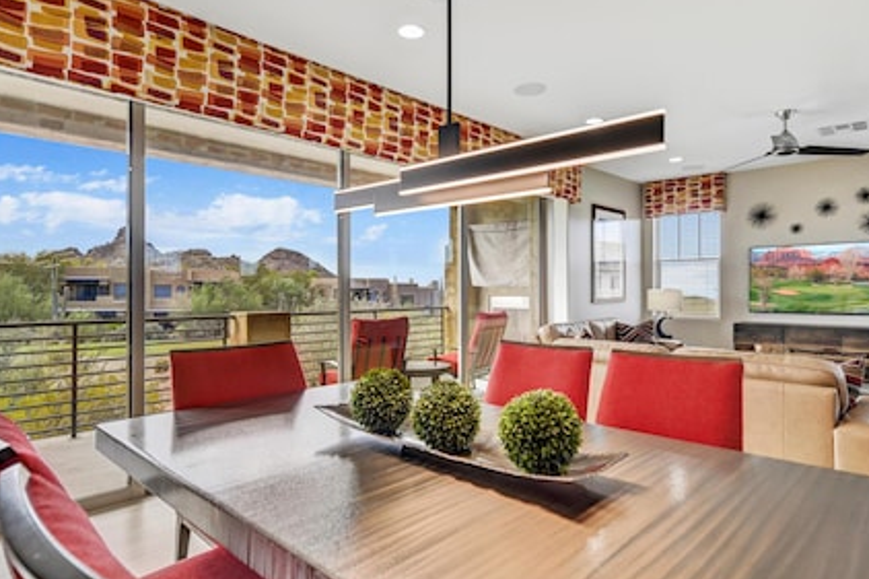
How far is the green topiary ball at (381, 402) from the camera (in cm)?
160.2
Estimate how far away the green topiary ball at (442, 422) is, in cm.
141.7
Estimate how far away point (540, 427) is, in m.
1.227
